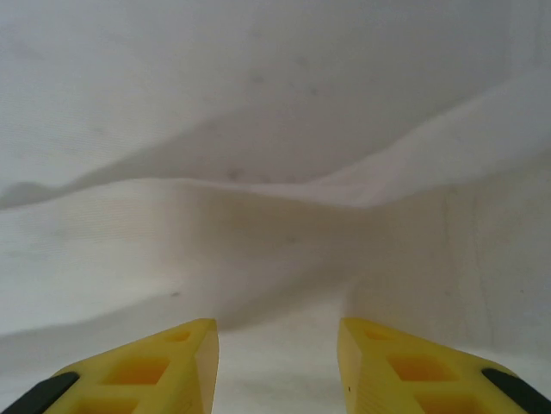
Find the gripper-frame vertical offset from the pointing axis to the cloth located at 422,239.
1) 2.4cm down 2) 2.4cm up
2)
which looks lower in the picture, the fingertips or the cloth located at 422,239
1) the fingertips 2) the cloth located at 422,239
1)
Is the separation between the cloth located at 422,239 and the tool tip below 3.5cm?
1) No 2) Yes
1)
